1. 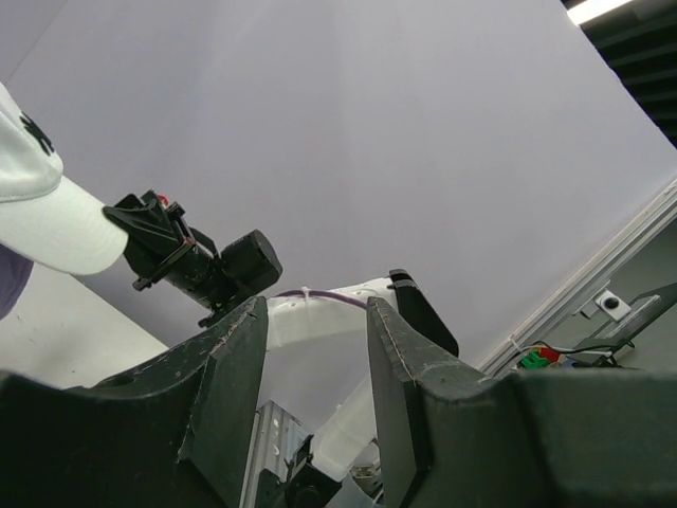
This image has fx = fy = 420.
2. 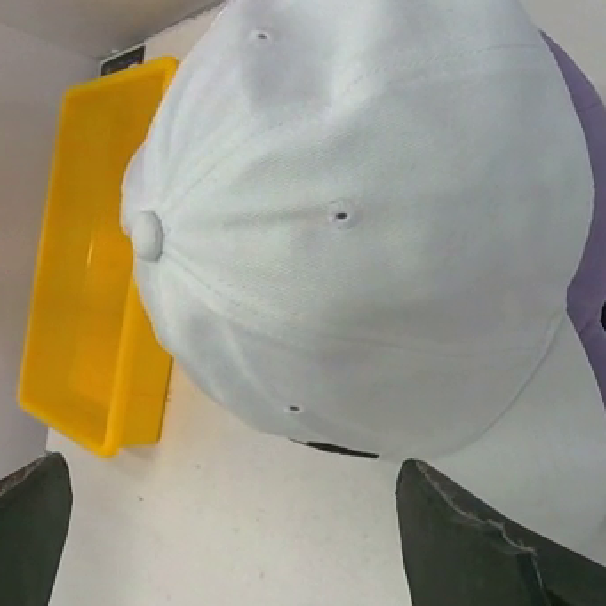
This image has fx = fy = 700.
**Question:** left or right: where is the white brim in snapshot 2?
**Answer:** Right.

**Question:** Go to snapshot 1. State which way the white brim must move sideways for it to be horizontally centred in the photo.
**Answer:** Right.

